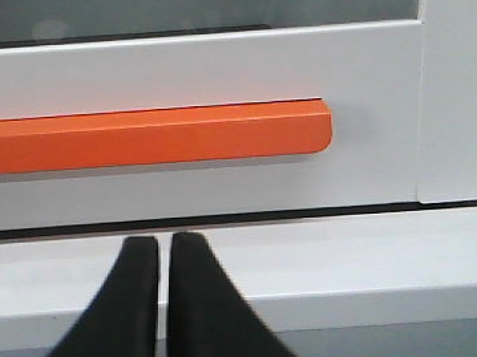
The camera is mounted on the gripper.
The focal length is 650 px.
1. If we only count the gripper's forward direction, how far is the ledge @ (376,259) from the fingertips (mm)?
185 millimetres
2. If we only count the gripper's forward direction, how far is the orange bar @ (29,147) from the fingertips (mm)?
204 millimetres
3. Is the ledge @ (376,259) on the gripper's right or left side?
right
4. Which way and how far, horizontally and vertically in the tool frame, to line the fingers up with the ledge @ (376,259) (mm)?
right by 109 millimetres / down by 116 millimetres
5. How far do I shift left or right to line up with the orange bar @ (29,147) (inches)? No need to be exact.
left by 3 inches
